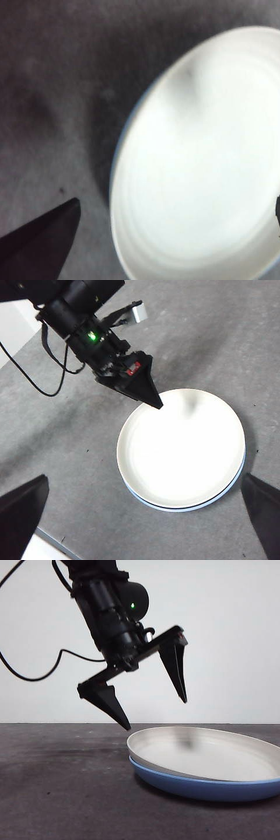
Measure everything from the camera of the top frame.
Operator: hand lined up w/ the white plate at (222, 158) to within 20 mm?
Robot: No.
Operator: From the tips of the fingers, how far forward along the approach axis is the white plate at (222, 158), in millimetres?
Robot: About 86 mm.
